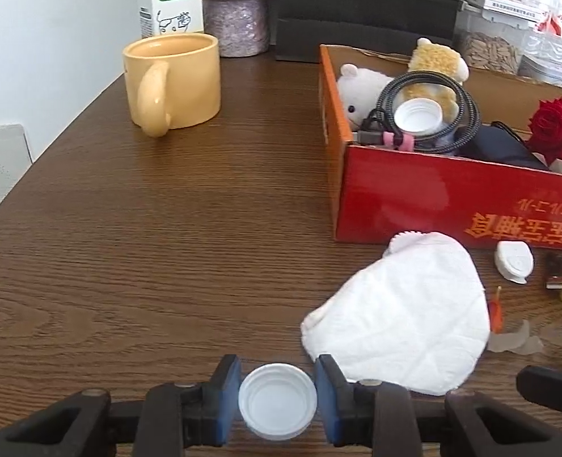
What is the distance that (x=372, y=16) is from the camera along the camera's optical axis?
53.9 centimetres

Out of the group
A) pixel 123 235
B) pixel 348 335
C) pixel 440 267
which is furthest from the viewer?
pixel 123 235

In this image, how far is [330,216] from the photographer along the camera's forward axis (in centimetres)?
29.6

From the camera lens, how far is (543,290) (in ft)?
0.803

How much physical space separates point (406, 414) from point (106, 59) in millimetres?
799

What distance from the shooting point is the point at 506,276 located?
0.250 meters

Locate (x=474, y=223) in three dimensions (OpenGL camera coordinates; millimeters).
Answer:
(125, 5, -255)

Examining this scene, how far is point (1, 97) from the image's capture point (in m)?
0.750

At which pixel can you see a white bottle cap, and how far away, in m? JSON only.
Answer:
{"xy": [277, 400], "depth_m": 0.130}

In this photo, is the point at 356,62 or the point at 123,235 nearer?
the point at 123,235

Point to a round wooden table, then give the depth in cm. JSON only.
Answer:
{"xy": [146, 246], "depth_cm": 26.7}

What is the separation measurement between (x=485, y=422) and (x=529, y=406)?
0.447 feet

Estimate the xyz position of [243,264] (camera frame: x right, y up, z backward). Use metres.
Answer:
(-0.023, -0.022, -0.257)

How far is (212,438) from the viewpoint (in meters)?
0.096

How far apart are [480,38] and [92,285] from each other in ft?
1.956

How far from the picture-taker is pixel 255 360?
20.4 centimetres

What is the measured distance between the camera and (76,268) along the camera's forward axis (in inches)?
9.79

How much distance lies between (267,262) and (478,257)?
5.63 inches

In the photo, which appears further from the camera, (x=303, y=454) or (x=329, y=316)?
(x=329, y=316)
